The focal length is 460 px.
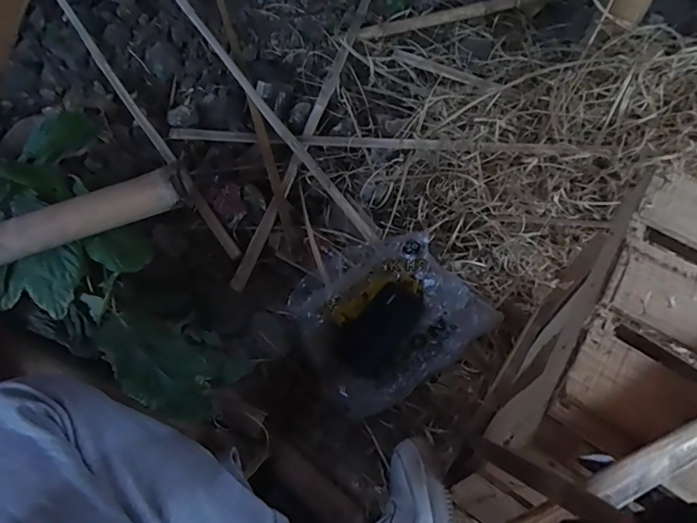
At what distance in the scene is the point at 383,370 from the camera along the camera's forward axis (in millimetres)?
730

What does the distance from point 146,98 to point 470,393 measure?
2.954 feet

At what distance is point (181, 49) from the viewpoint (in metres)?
1.08

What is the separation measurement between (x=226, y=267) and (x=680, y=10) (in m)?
1.28

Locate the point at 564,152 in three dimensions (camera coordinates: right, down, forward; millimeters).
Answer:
(417, -212, 924)

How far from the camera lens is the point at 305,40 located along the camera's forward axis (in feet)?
3.77

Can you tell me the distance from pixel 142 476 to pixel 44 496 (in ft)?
0.27

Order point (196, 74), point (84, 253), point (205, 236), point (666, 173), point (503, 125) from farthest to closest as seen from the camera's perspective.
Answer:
point (196, 74) → point (503, 125) → point (205, 236) → point (84, 253) → point (666, 173)

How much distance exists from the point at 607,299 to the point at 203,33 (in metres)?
1.05

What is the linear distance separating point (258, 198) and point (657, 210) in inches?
25.42

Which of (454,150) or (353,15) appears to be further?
(353,15)

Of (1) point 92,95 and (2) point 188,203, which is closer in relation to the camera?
(2) point 188,203

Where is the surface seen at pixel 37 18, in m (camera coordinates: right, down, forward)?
(-0.698, -0.544, 0.997)

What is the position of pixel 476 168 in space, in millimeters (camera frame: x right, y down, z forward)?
(248, -181, 917)

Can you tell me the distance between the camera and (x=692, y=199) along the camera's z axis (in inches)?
19.10

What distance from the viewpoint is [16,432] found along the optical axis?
41.7 centimetres

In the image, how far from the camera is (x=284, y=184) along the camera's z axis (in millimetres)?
925

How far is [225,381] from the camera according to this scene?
0.67m

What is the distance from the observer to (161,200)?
1.821ft

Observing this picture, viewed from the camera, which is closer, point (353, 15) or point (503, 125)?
point (503, 125)

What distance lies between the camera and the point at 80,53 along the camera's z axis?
3.256 ft

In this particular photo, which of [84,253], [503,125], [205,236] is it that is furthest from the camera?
[503,125]

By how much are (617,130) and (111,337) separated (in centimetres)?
95.1
